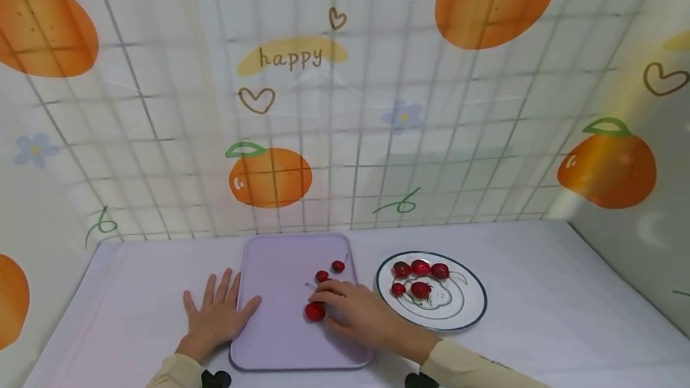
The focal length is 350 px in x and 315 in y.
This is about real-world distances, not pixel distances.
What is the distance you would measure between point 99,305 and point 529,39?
0.846 metres

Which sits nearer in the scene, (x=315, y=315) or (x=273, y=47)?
(x=273, y=47)

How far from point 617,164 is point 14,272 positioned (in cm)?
101.1

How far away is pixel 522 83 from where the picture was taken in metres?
0.586

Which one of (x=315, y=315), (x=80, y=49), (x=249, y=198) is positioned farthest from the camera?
(x=249, y=198)

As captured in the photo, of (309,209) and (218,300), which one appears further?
(309,209)

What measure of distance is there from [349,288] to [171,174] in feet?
1.306

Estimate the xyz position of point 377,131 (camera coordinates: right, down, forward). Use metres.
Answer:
(0.052, -0.116, 0.608)

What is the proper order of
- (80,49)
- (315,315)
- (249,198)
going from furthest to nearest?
(249,198) > (315,315) > (80,49)

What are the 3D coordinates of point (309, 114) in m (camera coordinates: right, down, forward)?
(-0.058, -0.143, 0.571)

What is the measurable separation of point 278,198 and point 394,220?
26.0 centimetres

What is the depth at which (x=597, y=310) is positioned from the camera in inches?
24.69

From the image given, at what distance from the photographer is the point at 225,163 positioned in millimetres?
611

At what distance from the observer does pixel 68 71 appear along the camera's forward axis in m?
0.463

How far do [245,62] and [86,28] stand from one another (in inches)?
8.58

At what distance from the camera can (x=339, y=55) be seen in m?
0.513

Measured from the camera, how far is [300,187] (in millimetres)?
677

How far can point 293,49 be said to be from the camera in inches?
19.41

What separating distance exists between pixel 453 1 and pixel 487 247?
50.2 cm

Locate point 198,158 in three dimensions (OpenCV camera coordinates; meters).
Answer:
(-0.266, -0.072, 0.607)

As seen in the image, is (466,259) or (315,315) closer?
(315,315)

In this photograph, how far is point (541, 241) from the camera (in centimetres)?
78.3

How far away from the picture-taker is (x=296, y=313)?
0.595 metres
